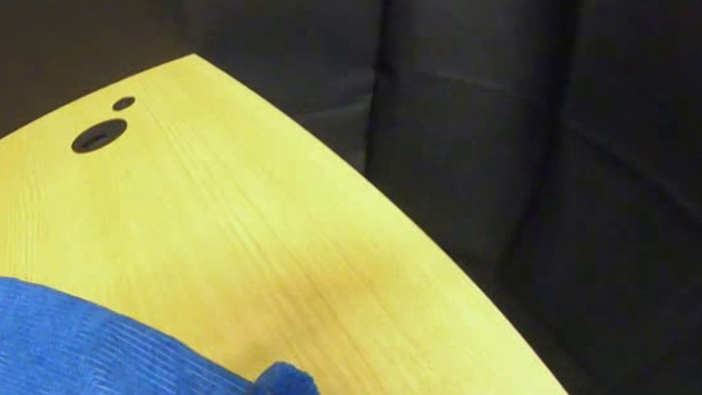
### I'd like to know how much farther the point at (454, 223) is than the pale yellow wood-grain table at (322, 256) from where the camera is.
0.455 metres

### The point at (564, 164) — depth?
0.489 metres

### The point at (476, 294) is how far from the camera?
0.181 metres

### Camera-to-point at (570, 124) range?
0.455 metres

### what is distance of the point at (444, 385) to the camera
0.147 metres

